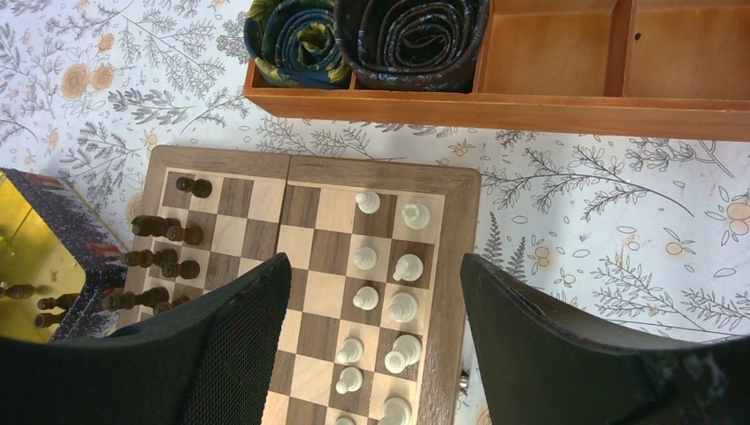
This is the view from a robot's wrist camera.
Gripper fingertips — closer to the dark pawn @ (199, 186) or the checked wooden chessboard @ (279, 205)? checked wooden chessboard
